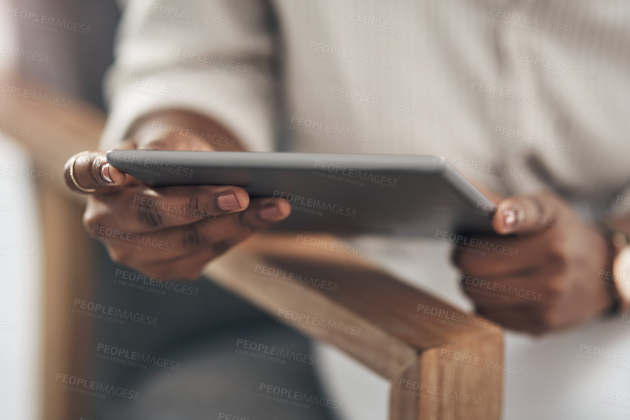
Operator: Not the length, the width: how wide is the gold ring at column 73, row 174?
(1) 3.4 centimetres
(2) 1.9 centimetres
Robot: (2)
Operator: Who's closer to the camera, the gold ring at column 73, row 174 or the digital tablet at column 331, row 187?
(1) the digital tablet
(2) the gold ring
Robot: (1)
